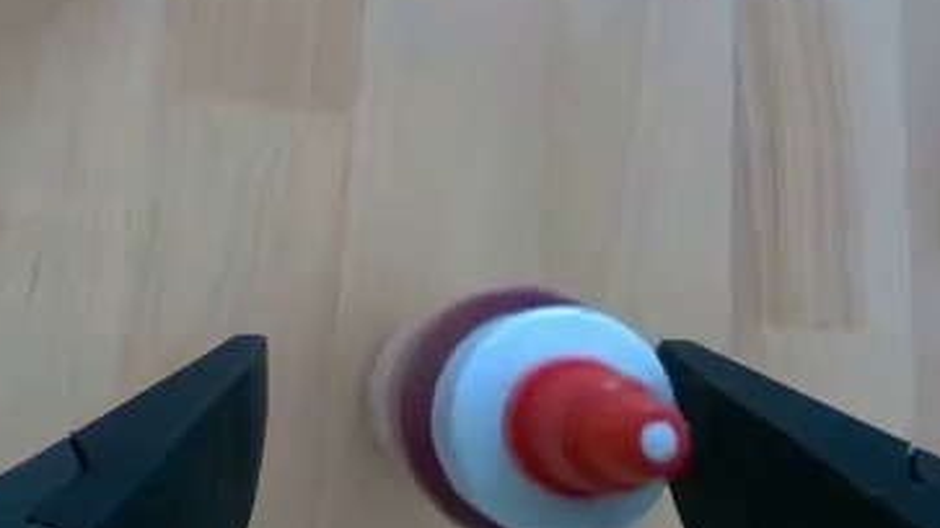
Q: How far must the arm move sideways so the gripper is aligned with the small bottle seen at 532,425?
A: Right by 0.006 m
